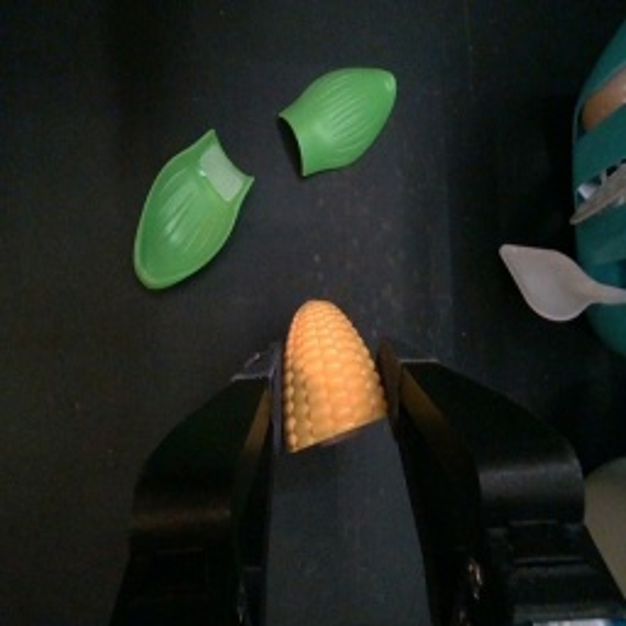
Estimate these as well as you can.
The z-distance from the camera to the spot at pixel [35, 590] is 0.18 m.
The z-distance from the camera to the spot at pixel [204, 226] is 0.19 m.
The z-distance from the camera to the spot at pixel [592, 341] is 0.25 m.
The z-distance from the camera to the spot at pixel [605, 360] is 0.25 m.
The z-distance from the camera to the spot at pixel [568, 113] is 0.26 m.
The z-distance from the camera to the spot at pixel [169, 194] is 0.19 m.
